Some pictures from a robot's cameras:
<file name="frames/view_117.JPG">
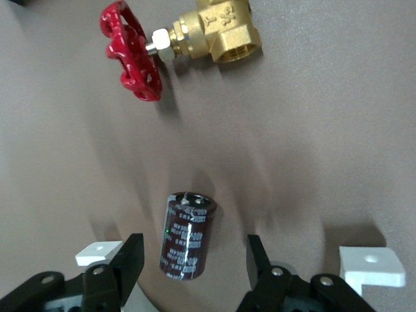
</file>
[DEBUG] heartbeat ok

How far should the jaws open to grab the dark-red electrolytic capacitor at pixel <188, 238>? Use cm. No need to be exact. 3 cm
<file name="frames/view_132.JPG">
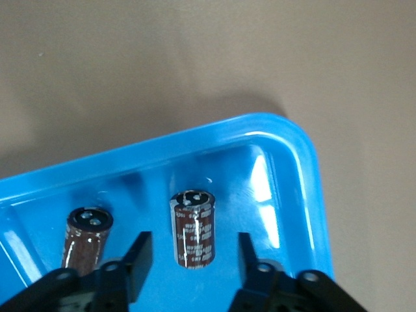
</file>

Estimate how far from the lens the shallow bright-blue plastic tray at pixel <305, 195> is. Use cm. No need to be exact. 15 cm
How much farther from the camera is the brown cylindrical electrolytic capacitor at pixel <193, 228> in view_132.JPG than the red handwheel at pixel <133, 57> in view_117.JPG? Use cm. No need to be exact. 4 cm
